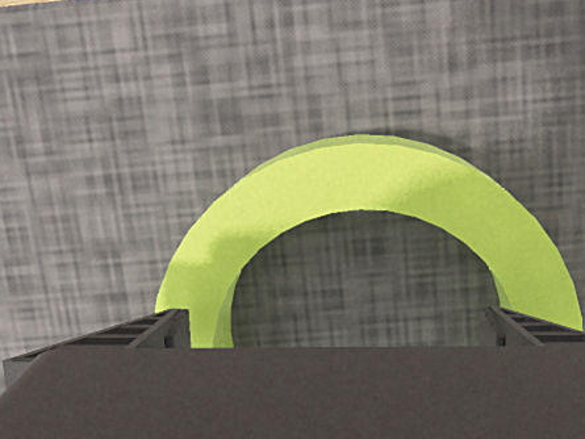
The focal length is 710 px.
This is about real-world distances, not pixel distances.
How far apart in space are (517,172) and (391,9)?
5.3 cm

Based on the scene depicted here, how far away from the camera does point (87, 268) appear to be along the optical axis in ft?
0.66

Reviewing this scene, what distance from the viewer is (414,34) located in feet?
0.59

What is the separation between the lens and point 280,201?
0.17 meters

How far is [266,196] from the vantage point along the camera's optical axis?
0.548 feet

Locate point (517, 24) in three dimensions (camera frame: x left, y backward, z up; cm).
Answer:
(-5.7, -17.7, 4.9)

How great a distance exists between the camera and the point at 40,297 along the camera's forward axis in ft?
0.67

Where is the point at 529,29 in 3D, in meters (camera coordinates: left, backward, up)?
(-0.060, -0.176, 0.048)

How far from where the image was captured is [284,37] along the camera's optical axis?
0.600 ft

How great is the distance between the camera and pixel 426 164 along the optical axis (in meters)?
0.16

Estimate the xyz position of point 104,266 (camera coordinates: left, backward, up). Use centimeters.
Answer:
(5.2, -20.0, -1.3)

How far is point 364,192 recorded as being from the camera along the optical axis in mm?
165

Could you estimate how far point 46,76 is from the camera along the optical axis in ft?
0.63
